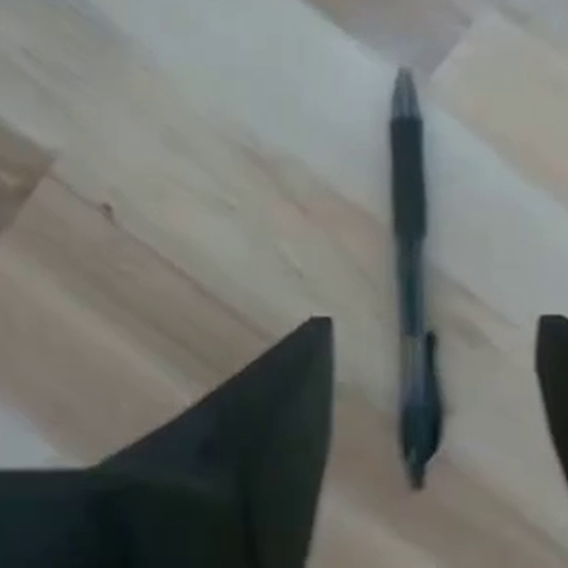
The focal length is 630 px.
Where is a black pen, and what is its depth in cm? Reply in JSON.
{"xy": [413, 294], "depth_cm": 21.5}
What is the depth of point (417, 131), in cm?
21.1
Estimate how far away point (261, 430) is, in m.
0.065
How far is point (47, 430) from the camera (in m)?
0.216
